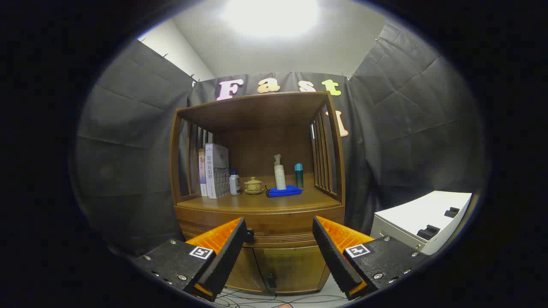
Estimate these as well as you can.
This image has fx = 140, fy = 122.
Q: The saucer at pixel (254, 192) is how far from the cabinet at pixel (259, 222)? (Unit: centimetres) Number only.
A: 24.3
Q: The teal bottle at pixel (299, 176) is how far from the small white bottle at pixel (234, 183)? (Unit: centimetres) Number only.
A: 27.7
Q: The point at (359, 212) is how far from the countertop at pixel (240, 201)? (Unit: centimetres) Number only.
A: 114.8
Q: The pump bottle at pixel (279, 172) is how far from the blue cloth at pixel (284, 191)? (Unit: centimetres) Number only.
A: 11.6
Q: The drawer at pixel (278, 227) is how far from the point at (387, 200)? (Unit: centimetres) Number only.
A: 91.9
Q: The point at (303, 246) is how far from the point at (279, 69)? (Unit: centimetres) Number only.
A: 314.6
